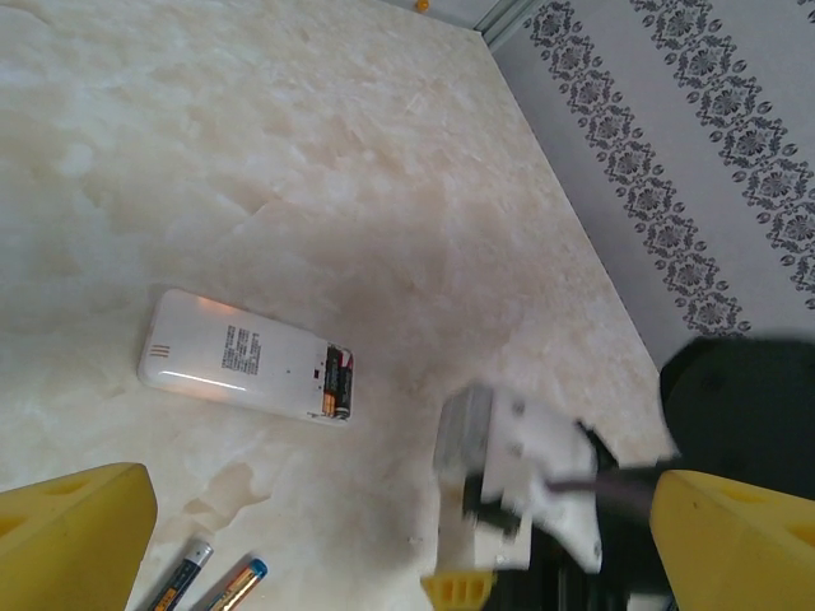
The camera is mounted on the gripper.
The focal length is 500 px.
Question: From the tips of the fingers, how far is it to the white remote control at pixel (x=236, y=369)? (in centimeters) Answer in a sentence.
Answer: The gap from the gripper tips to the white remote control at pixel (x=236, y=369) is around 20.2 cm.

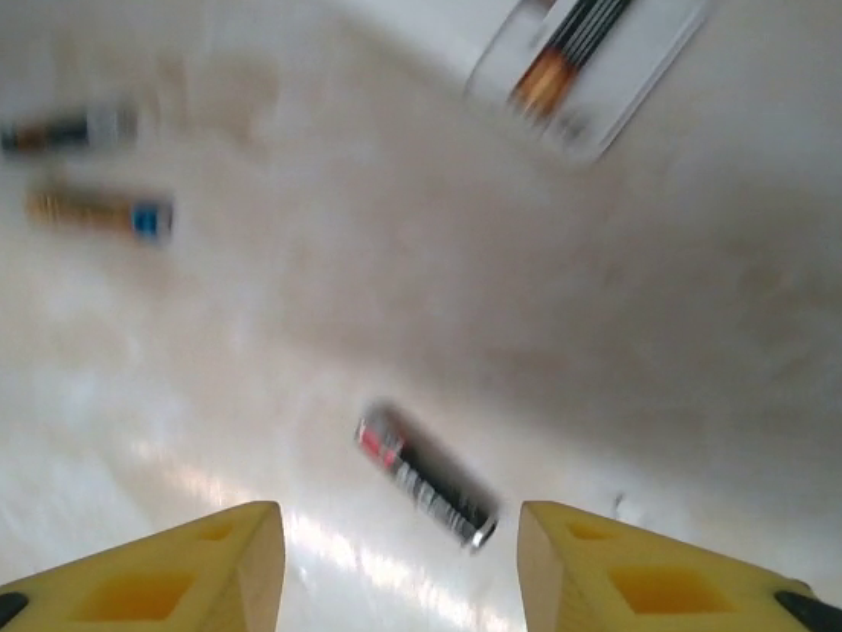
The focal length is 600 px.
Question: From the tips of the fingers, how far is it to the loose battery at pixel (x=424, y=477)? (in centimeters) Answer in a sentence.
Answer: The gap from the gripper tips to the loose battery at pixel (x=424, y=477) is around 6.8 cm.

